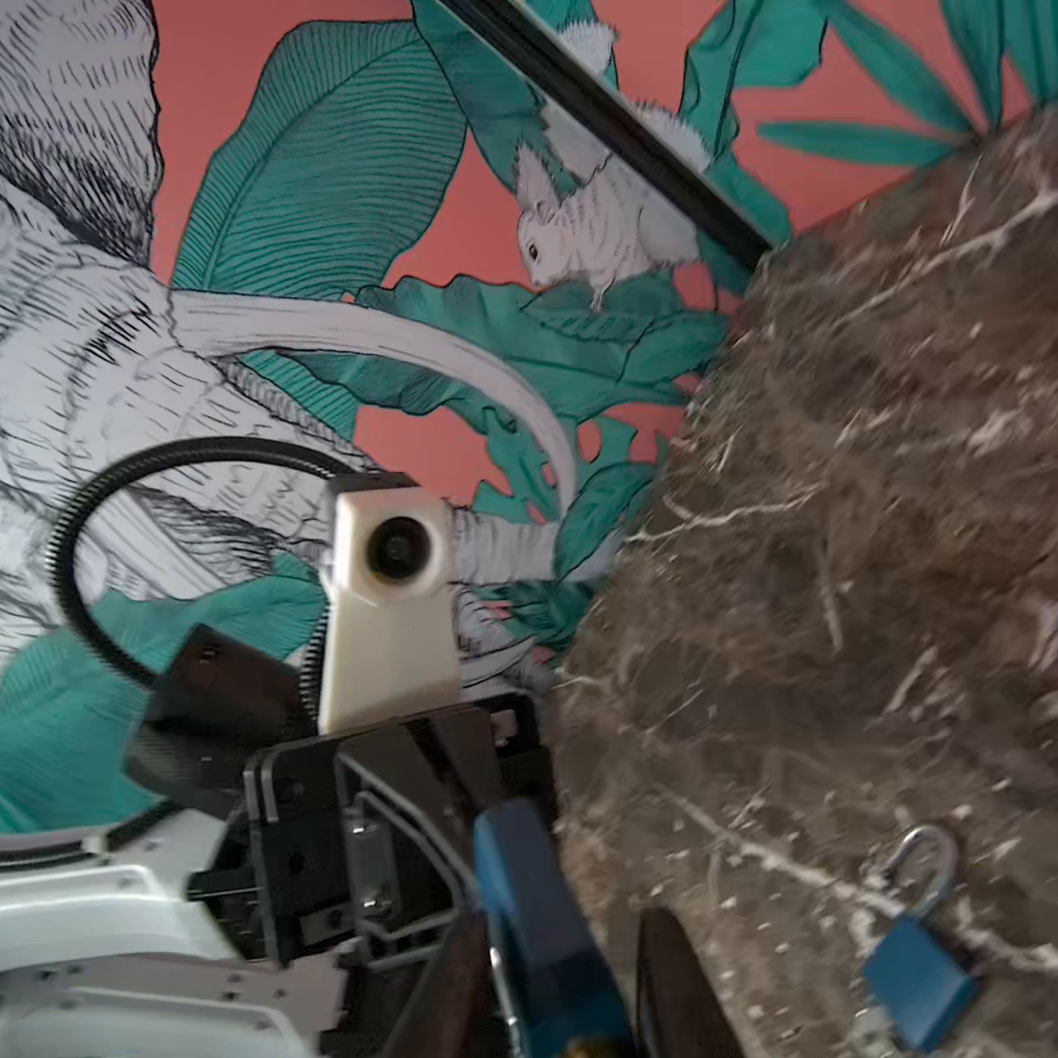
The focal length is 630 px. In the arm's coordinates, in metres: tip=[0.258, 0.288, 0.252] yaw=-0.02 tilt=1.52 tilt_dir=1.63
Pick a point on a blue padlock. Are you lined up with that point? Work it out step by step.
Blue padlock: pixel (922, 986)
Spot straight below the gripper: right of the image
Error right in the image ≈ -0.054 m
Error up in the image ≈ 0.081 m
Image right, in the arm's axes = (cos(yaw), sin(yaw)) = (cos(-0.02), sin(-0.02)) = (1.000, -0.020)
Image up, in the arm's axes = (-sin(yaw), cos(yaw)) = (0.020, 1.000)
Move = error right · image right + error up · image up = -0.054 · (1.000, -0.020) + 0.081 · (0.020, 1.000) = (-0.052, 0.082) m
Goal = tip + move = (0.258, 0.288) + (-0.052, 0.082) = (0.206, 0.370) m
Distance to move = √((-0.052)² + 0.082²) = 0.097 m
Lined up (within 0.02 m)? 0.097 ≥ 0.02, so no
